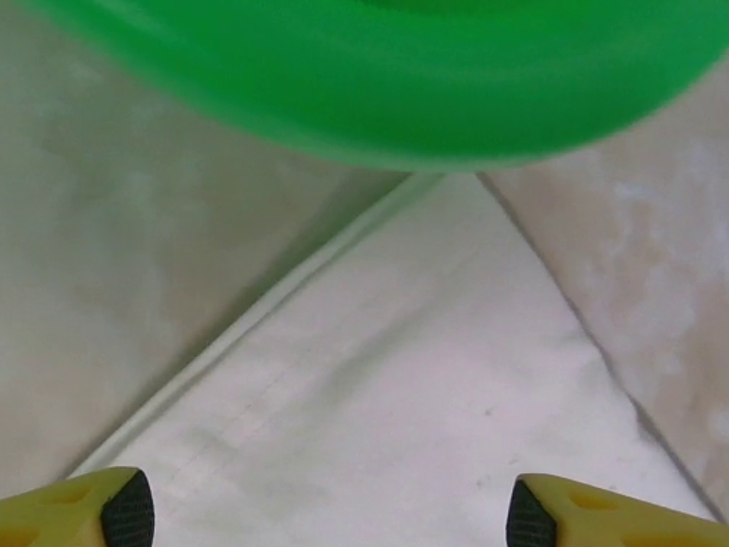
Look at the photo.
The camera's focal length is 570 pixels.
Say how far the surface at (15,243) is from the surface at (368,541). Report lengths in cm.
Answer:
Just about 12.3 centimeters.
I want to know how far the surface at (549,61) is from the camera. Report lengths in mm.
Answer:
The depth is 67 millimeters.
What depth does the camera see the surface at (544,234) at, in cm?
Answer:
Looks like 18.5 centimeters.
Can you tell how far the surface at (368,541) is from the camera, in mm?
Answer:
Maybe 161 millimeters.
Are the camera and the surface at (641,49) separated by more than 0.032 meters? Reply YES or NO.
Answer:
YES
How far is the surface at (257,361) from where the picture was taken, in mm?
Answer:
That's 149 millimeters.
